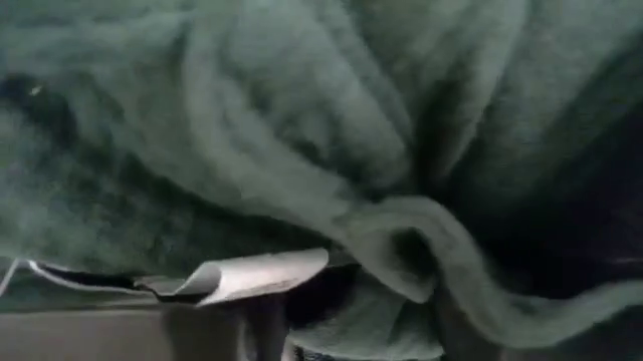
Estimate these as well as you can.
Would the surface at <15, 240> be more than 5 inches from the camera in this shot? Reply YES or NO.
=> NO
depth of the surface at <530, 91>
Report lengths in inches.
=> 3.1 inches
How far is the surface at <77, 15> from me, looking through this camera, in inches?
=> 2.9 inches
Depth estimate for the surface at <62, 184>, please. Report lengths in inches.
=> 3.0 inches
